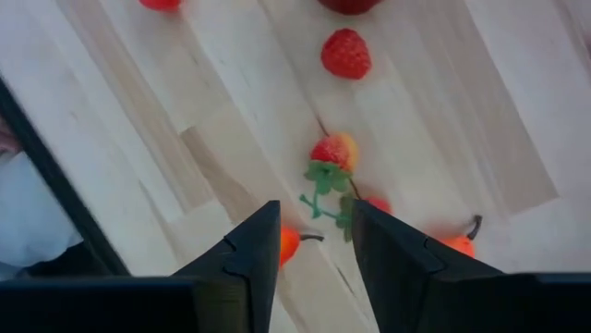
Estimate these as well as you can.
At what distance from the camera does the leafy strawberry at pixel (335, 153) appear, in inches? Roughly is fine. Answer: 6 inches
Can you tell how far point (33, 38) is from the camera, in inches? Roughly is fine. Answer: 8 inches
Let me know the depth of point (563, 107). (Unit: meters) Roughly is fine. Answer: 0.15 meters
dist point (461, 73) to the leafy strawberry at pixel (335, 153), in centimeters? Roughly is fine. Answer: 8 centimeters
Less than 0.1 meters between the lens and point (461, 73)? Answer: no
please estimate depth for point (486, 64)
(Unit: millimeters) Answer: 154 millimeters
